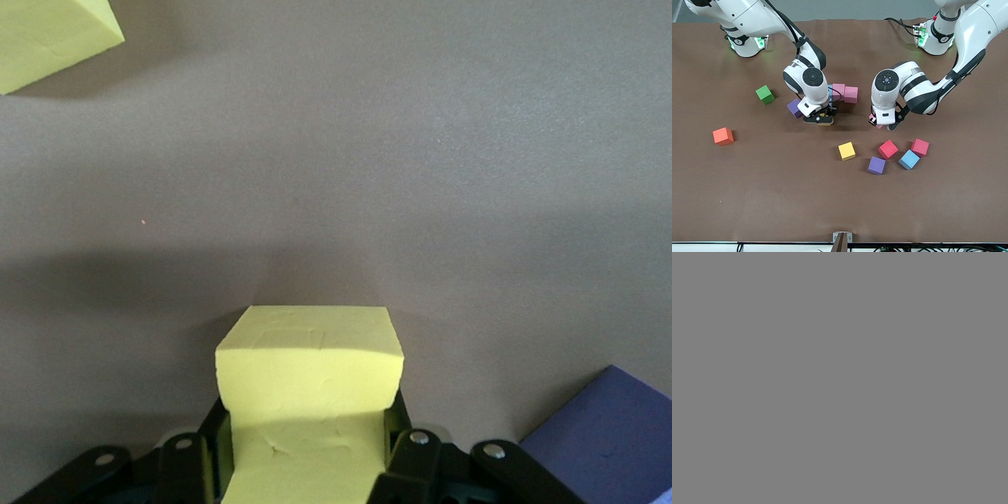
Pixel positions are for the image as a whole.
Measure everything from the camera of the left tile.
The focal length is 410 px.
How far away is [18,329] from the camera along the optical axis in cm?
19.1

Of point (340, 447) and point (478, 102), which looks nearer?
point (340, 447)

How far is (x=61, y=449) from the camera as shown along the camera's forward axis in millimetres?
198

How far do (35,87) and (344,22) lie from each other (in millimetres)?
138

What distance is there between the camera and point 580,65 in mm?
174

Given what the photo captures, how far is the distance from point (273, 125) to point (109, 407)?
155mm

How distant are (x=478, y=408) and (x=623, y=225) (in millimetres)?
107

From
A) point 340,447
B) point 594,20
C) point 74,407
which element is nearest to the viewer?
point 340,447

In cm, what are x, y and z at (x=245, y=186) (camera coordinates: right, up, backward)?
(-4.1, 3.0, -18.1)

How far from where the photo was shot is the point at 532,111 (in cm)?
17.6

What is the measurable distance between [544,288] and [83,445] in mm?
234

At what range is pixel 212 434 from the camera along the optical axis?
0.121 meters

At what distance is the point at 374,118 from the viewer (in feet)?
0.581

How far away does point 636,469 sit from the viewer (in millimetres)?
148

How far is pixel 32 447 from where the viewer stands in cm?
19.8

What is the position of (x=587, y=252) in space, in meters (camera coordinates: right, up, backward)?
(0.114, 0.001, -0.184)

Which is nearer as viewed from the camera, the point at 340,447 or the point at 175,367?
the point at 340,447
